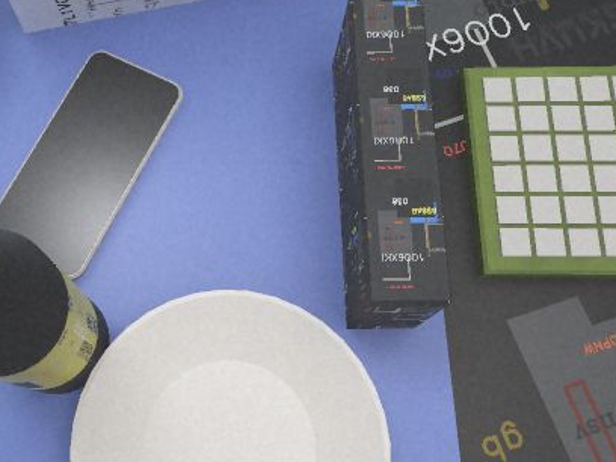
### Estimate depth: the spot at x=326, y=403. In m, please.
approx. 0.437m

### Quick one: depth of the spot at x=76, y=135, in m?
approx. 0.466m

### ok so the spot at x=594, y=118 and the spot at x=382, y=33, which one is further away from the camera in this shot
the spot at x=594, y=118

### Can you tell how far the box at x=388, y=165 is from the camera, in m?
approx. 0.396m

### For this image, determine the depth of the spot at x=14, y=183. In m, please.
approx. 0.455m

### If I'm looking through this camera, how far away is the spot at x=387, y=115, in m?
approx. 0.403m

